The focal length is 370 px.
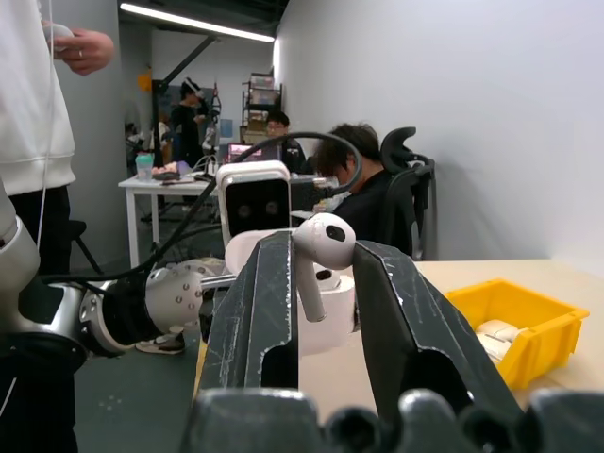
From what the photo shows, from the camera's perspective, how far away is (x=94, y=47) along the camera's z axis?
754mm

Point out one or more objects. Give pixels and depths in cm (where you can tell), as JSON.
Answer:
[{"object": "case", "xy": [332, 305]}, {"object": "standing person", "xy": [38, 112], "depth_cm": 67.4}]

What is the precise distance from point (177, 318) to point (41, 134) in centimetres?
59.0

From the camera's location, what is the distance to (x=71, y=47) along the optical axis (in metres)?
0.726

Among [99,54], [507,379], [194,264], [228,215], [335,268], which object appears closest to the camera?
[335,268]

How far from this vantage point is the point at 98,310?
0.312 m

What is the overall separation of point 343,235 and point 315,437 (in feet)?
0.211

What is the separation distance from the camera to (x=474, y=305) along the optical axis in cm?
52.5

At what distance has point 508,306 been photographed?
0.541 m

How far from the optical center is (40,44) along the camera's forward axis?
66.2 cm

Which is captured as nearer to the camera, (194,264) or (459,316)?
(459,316)

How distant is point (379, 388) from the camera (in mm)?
73

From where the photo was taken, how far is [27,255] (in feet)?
0.920

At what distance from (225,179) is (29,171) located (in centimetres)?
64.4

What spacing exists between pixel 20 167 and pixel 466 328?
81.4 cm

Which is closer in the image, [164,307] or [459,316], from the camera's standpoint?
[459,316]

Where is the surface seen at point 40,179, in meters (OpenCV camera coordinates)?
(-0.492, -0.088, 0.703)

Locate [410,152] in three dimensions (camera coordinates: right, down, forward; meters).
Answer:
(0.411, -0.268, 1.349)
